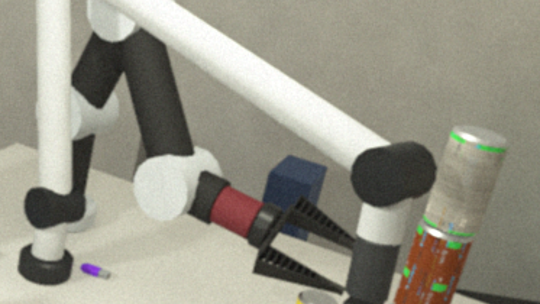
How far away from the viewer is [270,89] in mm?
1014

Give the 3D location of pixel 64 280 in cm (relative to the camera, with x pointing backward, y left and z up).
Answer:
(-130.1, 30.2, -18.9)

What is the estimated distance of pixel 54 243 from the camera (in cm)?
128.3

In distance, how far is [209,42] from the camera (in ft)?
3.486

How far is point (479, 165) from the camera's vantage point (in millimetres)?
1076

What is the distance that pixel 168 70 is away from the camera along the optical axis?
1.353 metres

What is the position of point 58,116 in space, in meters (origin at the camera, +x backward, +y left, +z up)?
(-1.247, 0.296, 0.051)

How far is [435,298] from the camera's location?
44.42 inches

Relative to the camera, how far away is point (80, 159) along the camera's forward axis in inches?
57.46

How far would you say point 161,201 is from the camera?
1.309 m

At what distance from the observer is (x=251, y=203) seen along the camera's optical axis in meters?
1.307
